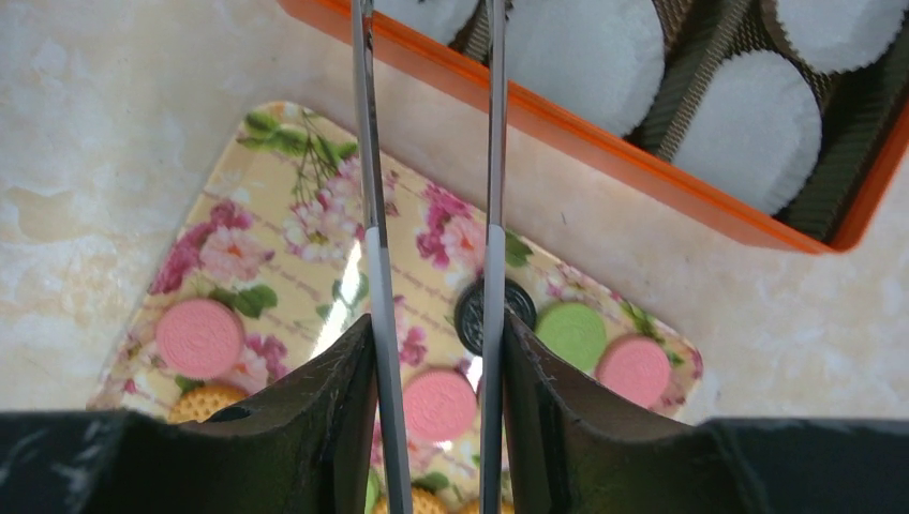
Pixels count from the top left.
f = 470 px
Q1. How much does the wrist need to advance for the fingertips to be even with the floral tray at (266, 251)?
A1. 86 mm

Q2. How much farther forward along the tool axis is the orange cookie at (212, 396) than the fingertips?
A2. 24 mm

Q3. What is the lateral distance, with direction, from the gripper tips to the green cookie at (569, 327)?
A3. 71 mm right

